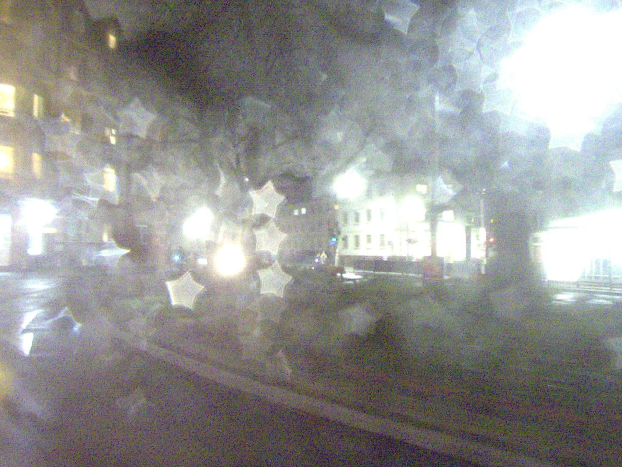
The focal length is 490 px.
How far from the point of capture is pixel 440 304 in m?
7.99

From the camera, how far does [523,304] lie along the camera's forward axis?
6.26 metres

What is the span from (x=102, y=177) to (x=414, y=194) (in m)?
34.2

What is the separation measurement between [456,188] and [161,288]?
47.8 meters

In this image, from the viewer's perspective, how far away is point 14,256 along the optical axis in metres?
28.6

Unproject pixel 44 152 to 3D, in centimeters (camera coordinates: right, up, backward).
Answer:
(-1718, 507, -3109)

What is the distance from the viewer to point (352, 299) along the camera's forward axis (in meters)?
9.00

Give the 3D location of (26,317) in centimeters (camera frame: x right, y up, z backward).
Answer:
(-616, -177, -1048)

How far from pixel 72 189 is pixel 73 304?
23.1 meters

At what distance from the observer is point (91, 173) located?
35.1 metres

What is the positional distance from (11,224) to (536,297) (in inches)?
1200

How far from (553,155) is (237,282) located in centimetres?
5116

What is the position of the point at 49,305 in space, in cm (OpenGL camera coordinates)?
(-692, -186, -1284)

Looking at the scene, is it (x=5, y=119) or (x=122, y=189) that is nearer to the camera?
(x=5, y=119)

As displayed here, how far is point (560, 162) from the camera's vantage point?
181ft

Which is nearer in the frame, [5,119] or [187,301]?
[187,301]

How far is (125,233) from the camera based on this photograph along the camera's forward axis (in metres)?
38.1

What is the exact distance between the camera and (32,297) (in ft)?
47.7

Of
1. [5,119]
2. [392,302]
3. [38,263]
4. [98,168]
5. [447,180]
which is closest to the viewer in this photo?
[392,302]

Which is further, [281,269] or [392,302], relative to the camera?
[281,269]

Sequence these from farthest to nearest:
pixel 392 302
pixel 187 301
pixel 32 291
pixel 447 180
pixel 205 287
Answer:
pixel 447 180
pixel 32 291
pixel 205 287
pixel 187 301
pixel 392 302

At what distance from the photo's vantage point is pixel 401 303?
8.69 metres

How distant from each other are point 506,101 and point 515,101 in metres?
0.11
